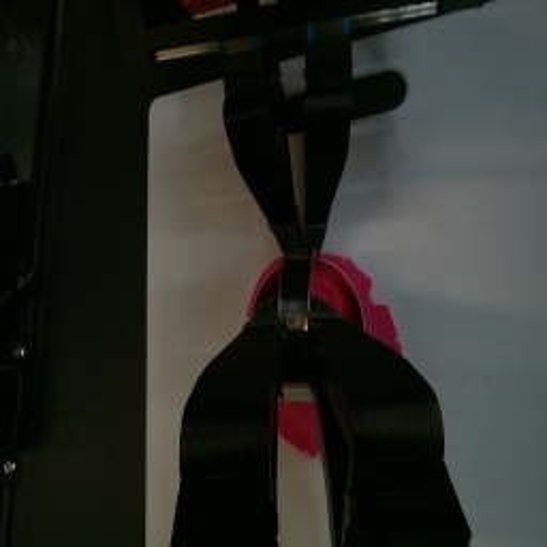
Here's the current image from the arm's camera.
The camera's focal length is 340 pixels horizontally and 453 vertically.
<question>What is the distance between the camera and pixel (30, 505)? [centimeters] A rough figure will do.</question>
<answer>Pixel (30, 505) sits about 20 cm away.</answer>
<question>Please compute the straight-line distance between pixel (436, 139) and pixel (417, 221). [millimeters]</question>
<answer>That's roughly 35 mm.</answer>
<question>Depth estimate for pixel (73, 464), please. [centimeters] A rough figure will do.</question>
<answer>Pixel (73, 464) sits about 19 cm away.</answer>
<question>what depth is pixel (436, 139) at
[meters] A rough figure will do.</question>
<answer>The camera is 0.18 m from pixel (436, 139).</answer>
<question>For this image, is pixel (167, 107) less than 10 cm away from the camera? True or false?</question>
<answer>False.</answer>
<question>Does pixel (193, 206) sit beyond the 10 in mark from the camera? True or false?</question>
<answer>False.</answer>
